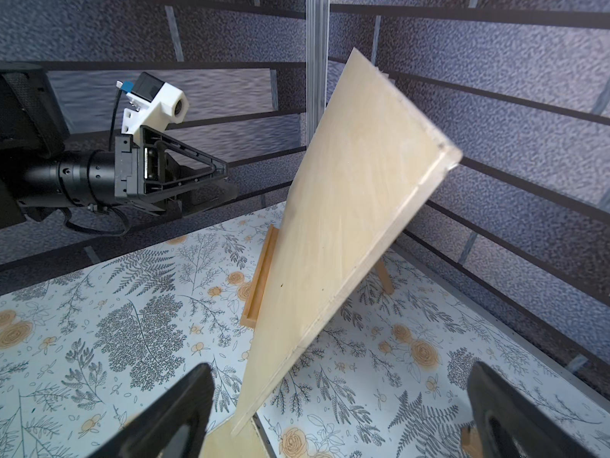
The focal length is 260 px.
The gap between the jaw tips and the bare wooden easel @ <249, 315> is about 13.0 inches.
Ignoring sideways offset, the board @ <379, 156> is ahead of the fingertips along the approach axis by 3.1 inches.
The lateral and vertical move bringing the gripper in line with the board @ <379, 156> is 0.8 inches to the right and 2.3 inches up.
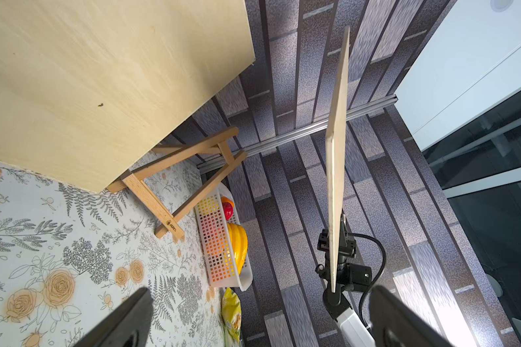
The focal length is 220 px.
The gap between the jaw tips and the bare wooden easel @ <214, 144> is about 16.2 inches.
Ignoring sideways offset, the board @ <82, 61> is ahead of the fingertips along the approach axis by 6.0 inches.
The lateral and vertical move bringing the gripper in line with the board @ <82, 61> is 6.1 inches to the left and 3.1 inches up.
